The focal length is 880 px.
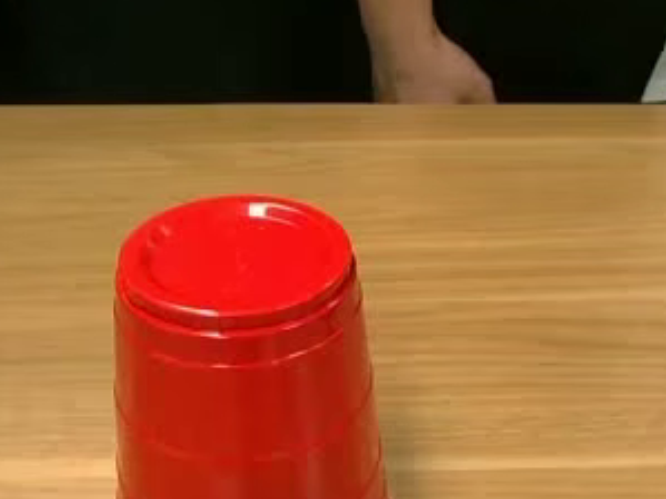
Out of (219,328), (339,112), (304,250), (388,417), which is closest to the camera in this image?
(219,328)

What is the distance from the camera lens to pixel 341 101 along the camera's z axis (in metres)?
0.660

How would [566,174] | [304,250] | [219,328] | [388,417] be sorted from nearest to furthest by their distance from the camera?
[219,328] → [304,250] → [388,417] → [566,174]

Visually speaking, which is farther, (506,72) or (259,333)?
(506,72)

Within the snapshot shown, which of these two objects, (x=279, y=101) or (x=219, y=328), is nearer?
(x=219, y=328)

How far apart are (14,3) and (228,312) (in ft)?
1.669

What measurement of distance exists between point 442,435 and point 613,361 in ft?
0.296

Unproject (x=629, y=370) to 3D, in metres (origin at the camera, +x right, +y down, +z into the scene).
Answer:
(0.124, 0.051, 0.362)

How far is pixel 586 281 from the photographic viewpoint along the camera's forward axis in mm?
422

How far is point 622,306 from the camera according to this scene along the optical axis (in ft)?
1.322

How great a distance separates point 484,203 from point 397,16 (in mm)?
189

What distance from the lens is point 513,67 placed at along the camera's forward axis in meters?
0.641

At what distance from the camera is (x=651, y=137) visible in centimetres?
57.0

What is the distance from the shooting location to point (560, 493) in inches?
11.97

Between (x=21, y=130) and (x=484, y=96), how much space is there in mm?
327

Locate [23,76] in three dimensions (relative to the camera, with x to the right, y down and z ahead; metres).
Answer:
(-0.230, -0.129, 0.653)

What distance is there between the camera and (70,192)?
0.502 meters

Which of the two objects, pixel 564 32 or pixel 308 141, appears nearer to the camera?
pixel 308 141

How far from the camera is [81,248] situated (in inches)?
17.63

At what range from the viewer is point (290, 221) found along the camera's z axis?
0.792 feet

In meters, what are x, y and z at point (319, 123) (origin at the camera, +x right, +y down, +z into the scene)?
(-0.009, -0.084, 0.587)

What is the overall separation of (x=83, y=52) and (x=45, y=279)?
275mm

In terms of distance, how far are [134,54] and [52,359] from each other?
0.334 metres
